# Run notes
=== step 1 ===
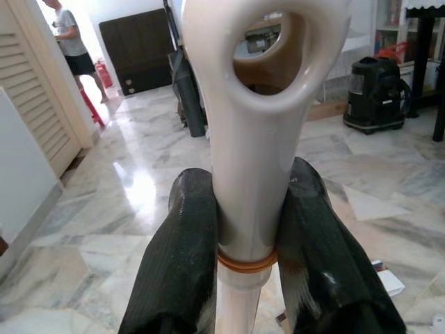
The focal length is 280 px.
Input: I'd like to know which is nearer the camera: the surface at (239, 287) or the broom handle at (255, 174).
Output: the broom handle at (255, 174)
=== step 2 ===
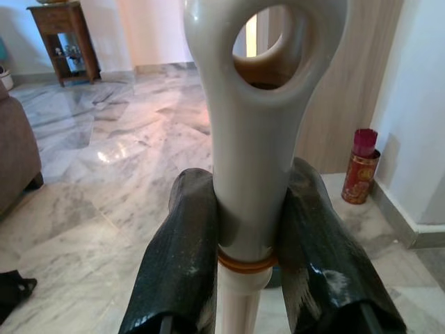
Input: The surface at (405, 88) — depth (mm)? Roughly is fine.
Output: 987 millimetres
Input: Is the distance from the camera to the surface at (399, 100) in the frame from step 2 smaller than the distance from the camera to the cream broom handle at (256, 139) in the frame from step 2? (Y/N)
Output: N
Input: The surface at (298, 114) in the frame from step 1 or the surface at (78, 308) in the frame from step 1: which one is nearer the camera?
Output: the surface at (298, 114) in the frame from step 1
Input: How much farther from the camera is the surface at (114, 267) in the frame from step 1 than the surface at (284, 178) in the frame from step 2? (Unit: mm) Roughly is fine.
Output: 1128 millimetres
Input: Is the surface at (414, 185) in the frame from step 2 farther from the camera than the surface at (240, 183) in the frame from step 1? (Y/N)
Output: Y
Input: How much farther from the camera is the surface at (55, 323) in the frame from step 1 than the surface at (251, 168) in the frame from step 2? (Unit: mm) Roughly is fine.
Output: 961 millimetres
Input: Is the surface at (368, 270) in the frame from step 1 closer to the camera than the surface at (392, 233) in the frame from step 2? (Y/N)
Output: Y
